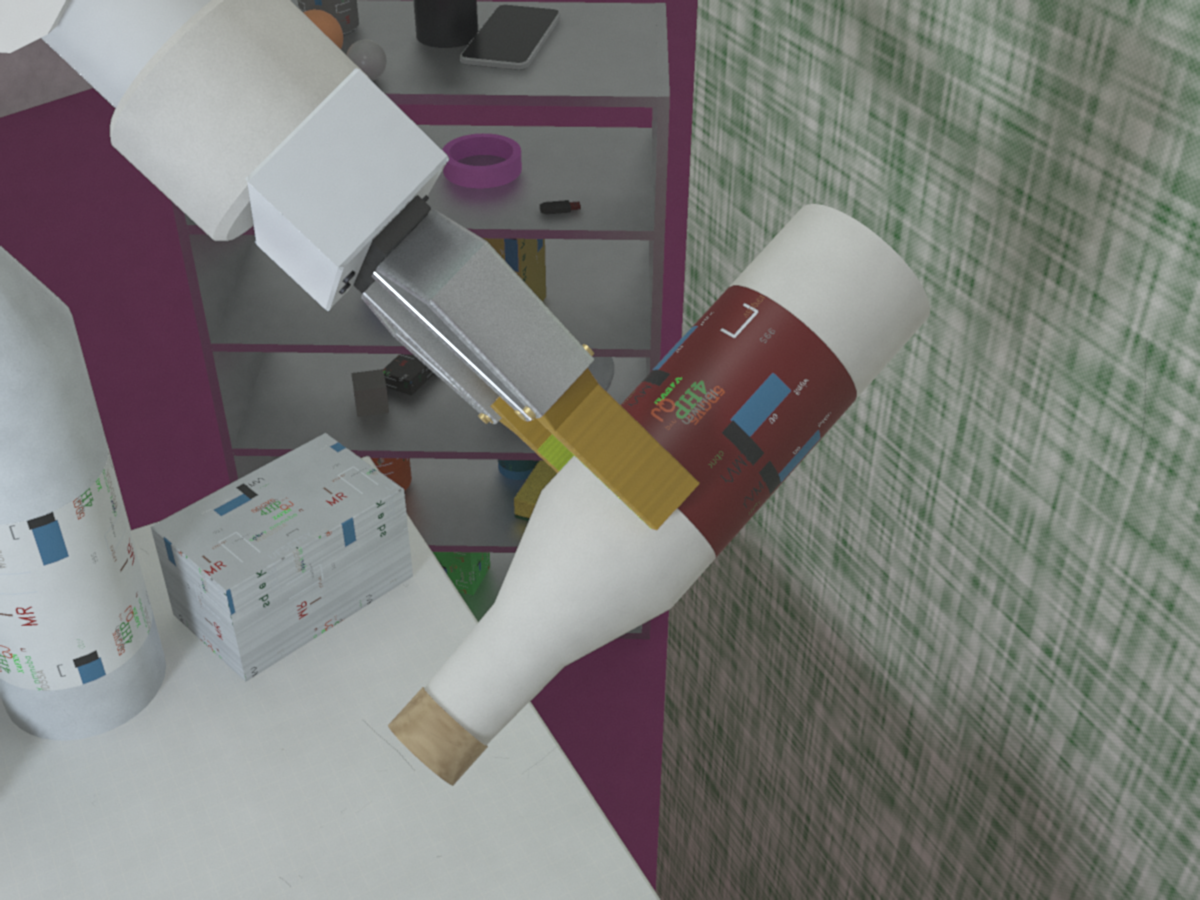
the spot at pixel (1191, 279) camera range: 609 mm.
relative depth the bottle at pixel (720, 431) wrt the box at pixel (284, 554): -310 mm.
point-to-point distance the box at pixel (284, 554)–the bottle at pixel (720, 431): 381 mm.
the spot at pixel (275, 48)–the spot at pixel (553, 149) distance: 1335 mm.
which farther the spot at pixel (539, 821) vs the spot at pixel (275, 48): The spot at pixel (539, 821).
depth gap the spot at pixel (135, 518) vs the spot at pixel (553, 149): 450 mm.
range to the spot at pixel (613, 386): 1903 mm.
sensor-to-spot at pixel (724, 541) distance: 481 mm.
